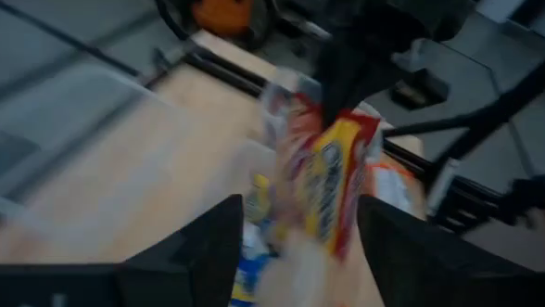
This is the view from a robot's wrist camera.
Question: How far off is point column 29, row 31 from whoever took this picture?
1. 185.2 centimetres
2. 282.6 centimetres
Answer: 1.

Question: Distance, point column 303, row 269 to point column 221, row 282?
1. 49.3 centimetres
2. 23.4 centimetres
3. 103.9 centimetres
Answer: 1.

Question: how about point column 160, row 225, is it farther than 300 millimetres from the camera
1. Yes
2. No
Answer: 1.

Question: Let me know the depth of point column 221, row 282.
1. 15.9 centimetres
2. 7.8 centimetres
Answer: 2.

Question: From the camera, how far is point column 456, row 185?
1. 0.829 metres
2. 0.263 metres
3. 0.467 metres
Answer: 1.

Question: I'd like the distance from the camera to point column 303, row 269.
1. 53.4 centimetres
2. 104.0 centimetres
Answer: 1.

